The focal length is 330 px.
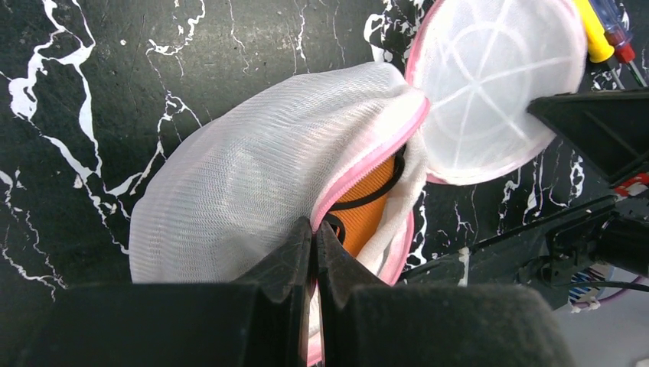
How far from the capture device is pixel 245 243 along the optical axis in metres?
0.139

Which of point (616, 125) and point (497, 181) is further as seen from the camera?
point (497, 181)

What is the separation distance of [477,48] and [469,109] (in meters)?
0.046

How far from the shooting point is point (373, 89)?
137 mm

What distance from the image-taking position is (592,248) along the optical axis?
40.2 centimetres

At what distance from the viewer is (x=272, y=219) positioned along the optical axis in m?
0.140

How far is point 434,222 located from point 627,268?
0.275 metres

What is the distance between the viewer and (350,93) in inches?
5.41

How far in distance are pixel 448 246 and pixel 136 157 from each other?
27.4 centimetres

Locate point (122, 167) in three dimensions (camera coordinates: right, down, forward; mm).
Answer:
(-116, -12, 194)

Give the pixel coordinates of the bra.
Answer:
(367, 210)

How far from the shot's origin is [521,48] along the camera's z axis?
0.820ft

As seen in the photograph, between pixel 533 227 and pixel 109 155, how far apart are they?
1.331ft

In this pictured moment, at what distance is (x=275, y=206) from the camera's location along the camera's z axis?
0.457 ft

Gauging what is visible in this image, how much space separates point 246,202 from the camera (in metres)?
0.139

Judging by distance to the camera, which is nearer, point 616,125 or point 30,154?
point 30,154

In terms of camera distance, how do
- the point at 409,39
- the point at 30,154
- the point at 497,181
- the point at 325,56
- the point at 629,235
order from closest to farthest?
1. the point at 30,154
2. the point at 325,56
3. the point at 409,39
4. the point at 497,181
5. the point at 629,235

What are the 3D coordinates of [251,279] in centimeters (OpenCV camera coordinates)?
(-1.7, 2.3, 8.2)
